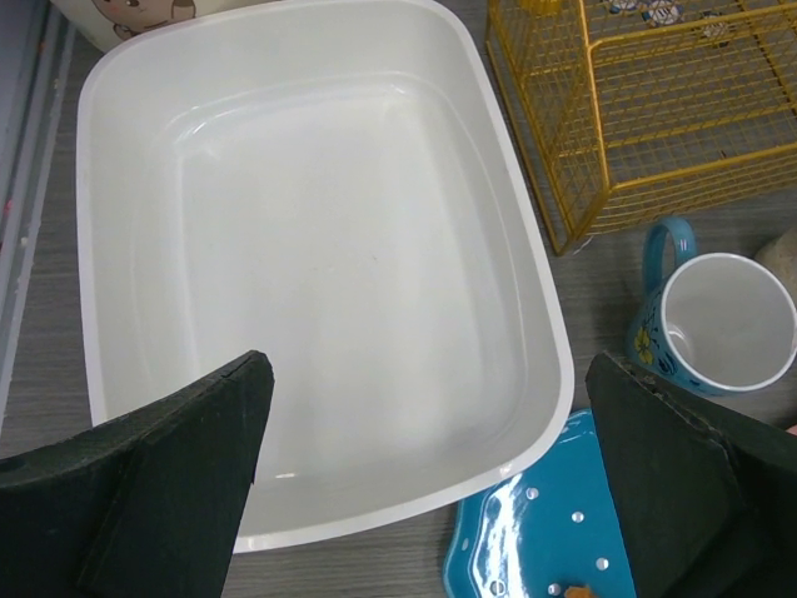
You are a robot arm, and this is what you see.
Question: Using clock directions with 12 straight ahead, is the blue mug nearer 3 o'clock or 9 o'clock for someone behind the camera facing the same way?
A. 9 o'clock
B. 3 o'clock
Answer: B

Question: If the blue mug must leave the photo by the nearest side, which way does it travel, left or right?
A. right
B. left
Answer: A

